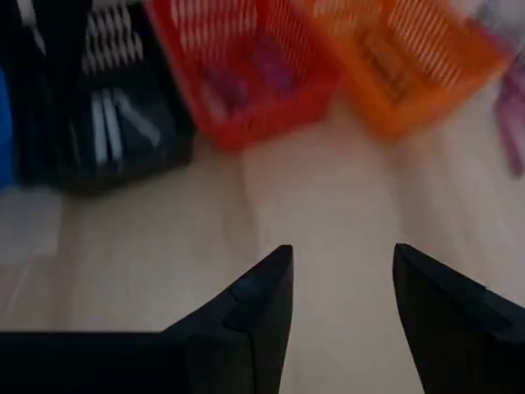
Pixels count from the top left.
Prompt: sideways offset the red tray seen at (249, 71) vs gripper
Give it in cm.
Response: 7.0 to the left

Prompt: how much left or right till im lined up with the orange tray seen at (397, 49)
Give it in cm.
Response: 7.2 to the right

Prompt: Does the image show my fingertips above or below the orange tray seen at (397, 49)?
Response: below

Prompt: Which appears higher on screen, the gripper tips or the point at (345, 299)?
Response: the gripper tips

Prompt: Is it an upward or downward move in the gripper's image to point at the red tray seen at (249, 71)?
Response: up

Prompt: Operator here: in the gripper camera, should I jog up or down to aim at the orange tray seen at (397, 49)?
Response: up

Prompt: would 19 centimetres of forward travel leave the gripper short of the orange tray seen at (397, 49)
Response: yes

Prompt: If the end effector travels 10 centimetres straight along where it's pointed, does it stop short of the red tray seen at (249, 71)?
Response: yes

